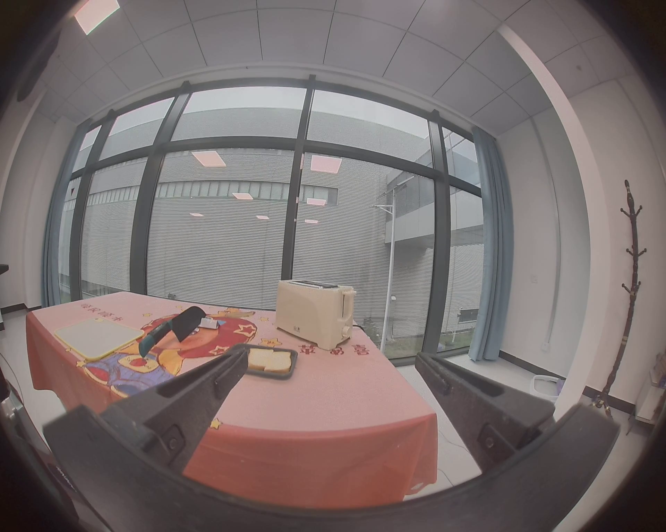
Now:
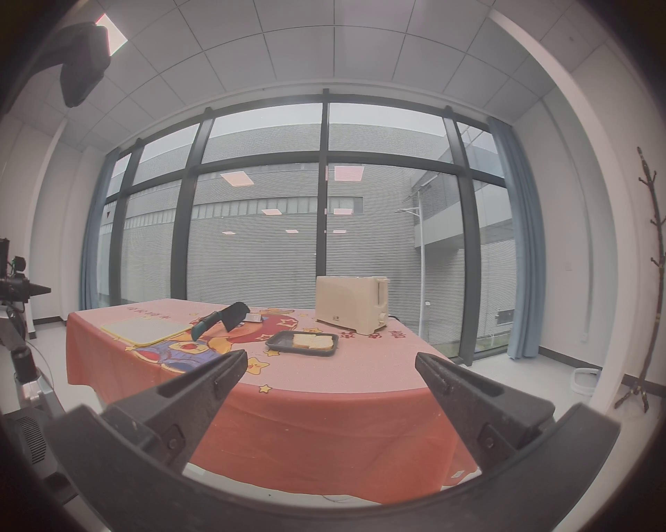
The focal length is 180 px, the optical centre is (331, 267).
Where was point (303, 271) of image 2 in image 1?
[271, 259]
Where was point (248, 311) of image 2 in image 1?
[203, 315]
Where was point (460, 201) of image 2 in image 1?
[434, 203]
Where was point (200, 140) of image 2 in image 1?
[173, 115]
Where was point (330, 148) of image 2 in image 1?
[309, 137]
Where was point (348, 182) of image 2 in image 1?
[324, 173]
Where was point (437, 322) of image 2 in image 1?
[402, 317]
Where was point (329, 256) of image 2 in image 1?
[298, 247]
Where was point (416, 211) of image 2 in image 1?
[389, 208]
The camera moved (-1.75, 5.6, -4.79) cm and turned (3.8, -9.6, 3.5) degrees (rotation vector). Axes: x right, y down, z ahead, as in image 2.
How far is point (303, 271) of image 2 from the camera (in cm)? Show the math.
In image 1: (271, 259)
Lens distortion: small
Without the rotation = (271, 259) rotated by (-3.8, 9.6, -3.5) degrees = (303, 274)
Shift in y = 274 - 271 = 3 px, too small to triangulate
Depth by eye: about 155.5 cm
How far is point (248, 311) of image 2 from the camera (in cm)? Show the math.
In image 1: (203, 315)
Lens distortion: too large to triangulate
Depth by eye: about 59.7 cm
